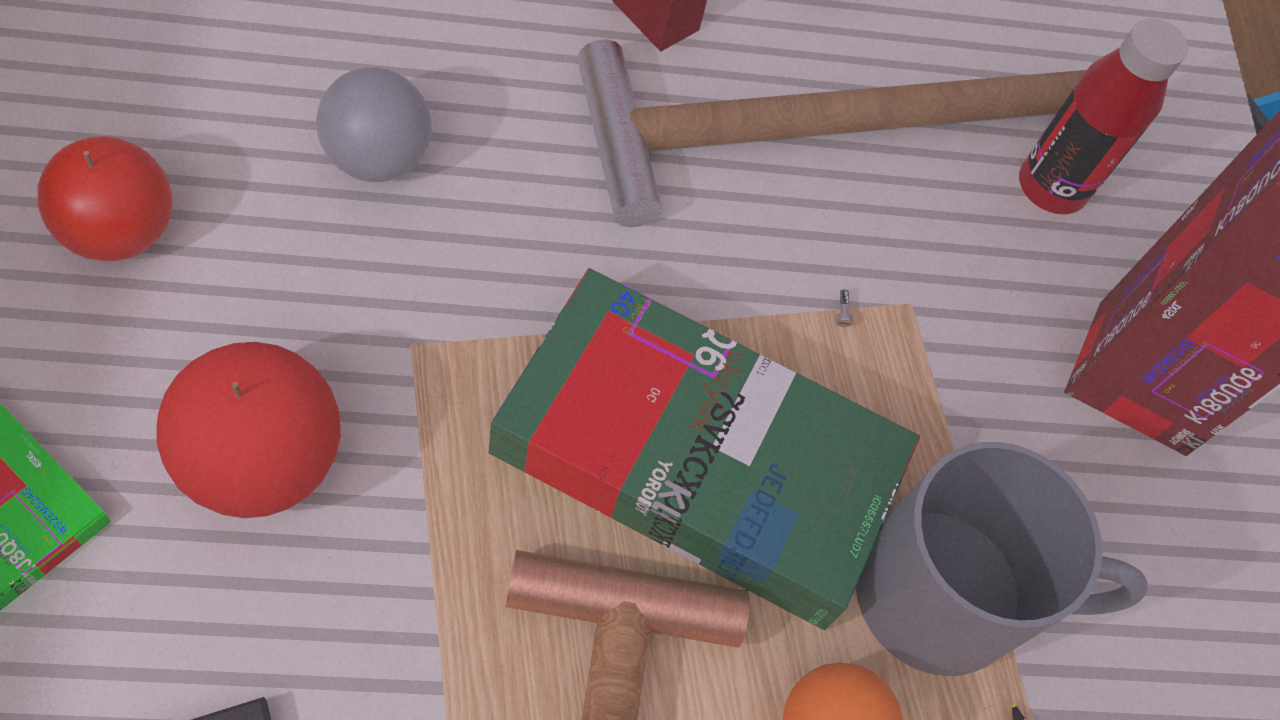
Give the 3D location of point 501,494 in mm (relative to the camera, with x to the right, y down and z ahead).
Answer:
(-68, 66, 618)

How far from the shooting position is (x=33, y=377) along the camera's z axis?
2.010 ft

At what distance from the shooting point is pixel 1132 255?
28.98 inches

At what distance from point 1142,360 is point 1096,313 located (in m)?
0.08

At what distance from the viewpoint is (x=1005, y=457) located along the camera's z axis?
22.55 inches

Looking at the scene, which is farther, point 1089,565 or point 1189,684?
point 1189,684

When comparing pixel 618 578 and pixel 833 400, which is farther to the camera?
pixel 833 400

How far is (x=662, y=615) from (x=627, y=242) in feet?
0.71

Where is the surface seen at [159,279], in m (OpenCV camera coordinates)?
(-0.245, -0.041, 0.645)

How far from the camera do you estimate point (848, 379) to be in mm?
673

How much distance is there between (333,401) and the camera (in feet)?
1.89

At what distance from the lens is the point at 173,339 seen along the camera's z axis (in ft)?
2.07

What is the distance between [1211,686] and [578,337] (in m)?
0.36

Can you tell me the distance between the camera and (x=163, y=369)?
623 mm

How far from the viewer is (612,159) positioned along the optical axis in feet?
2.26

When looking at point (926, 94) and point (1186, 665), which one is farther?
point (926, 94)

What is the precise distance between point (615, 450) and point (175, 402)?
0.20 meters
